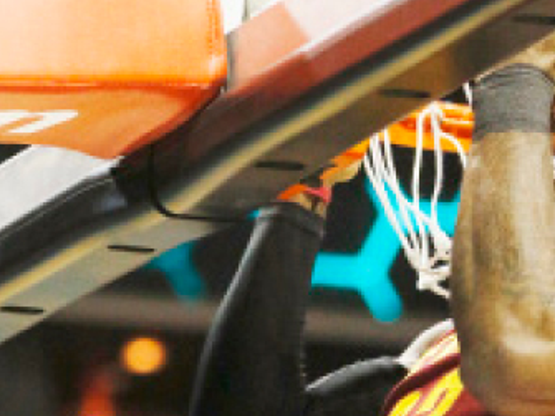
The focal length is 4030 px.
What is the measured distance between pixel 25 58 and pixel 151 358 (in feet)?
29.0

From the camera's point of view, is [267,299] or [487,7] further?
[267,299]

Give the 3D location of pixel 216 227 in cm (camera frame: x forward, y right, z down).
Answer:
(462, -7, 2)

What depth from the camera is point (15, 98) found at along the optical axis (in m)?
4.20

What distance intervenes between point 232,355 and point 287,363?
0.09 meters

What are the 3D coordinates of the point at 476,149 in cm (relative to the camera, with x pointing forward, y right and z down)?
(452, 22, -7)

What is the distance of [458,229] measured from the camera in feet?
14.8

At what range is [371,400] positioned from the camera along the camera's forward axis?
19.2ft

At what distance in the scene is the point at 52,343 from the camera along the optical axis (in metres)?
13.2

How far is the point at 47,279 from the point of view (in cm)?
486

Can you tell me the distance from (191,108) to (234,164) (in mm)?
83

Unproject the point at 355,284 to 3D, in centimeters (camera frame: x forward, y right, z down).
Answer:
(1029, 20, 19)

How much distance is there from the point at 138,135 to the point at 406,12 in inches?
23.5

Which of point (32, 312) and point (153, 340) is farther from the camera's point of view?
point (153, 340)

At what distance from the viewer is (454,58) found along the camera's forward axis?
13.0 feet

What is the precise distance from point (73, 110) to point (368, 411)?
165 centimetres

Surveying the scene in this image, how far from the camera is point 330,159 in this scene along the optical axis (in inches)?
172

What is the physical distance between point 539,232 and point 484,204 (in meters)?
0.07

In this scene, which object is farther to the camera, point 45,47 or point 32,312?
point 32,312

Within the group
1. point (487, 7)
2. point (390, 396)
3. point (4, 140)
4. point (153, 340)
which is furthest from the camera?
point (153, 340)

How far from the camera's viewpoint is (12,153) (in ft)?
16.6

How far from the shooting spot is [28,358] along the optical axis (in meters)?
13.1

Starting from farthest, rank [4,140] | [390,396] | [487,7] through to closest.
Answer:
[390,396] > [4,140] > [487,7]
